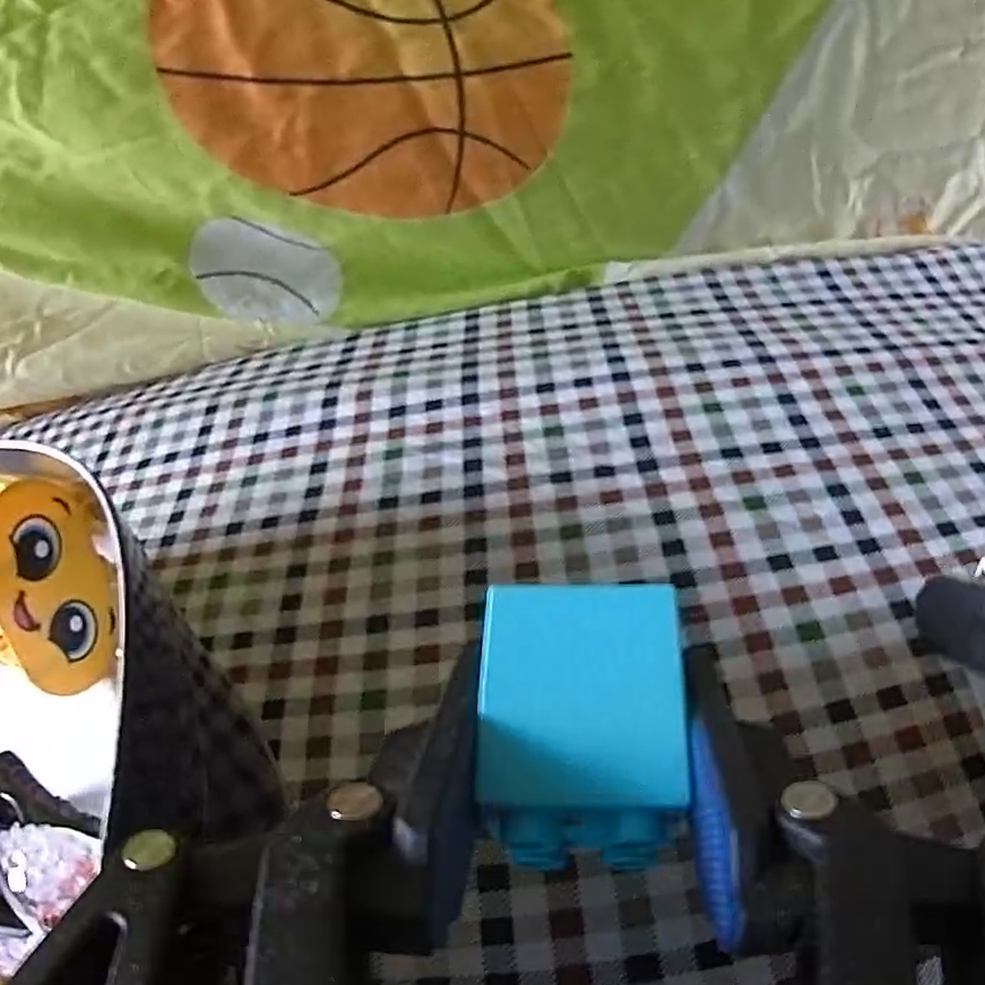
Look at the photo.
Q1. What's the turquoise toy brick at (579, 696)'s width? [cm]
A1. 3.1

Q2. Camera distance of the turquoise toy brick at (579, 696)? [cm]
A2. 10.1

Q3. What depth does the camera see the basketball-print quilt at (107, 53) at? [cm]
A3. 16.9

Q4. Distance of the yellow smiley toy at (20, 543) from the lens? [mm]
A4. 131

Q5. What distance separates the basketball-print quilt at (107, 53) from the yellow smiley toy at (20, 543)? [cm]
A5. 18.1

